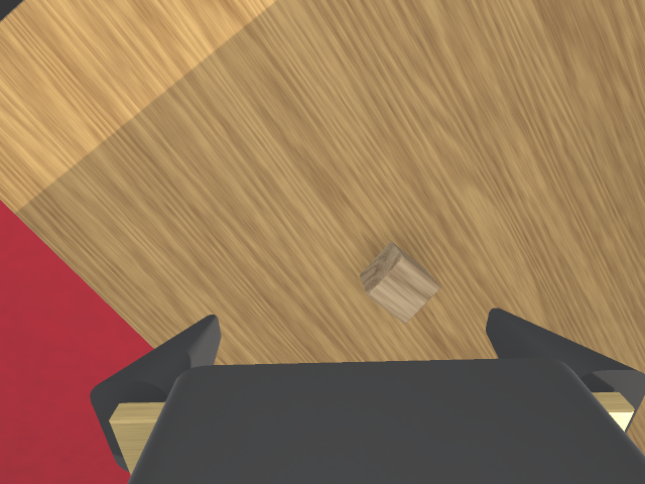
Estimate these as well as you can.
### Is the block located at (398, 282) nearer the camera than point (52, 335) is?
yes

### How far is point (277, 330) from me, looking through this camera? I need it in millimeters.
~366 mm

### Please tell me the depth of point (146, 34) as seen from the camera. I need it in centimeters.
~28.0 cm

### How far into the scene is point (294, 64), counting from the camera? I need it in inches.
~11.5 in

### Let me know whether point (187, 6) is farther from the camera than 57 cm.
no

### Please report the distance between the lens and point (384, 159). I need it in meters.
~0.321 m

